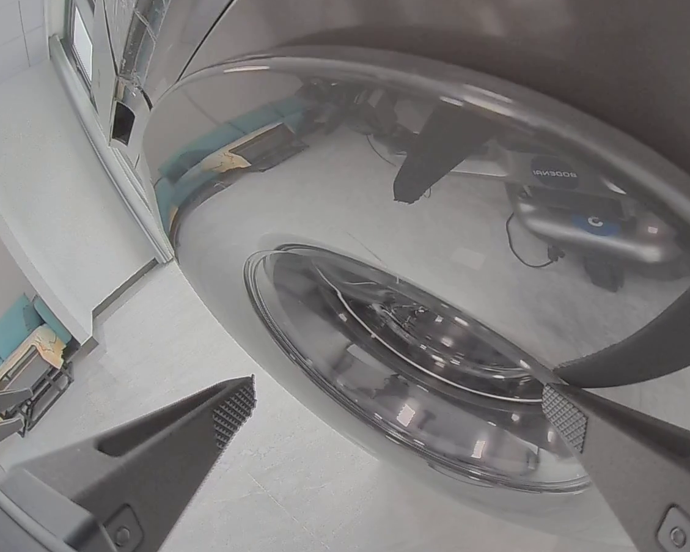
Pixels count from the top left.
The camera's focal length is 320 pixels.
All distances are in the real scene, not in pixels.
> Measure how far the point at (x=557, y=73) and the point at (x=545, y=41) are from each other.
Approx. 0.6 centimeters
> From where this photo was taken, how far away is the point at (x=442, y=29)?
Approx. 4.5 centimeters
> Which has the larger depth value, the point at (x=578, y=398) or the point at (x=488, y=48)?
The point at (x=578, y=398)
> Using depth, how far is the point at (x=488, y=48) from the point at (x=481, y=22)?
Approx. 0.5 centimeters
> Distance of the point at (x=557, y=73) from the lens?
Approx. 3.8 centimeters
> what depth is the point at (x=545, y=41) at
Approx. 3.6 centimeters
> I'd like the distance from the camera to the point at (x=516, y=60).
Approx. 4.1 centimeters
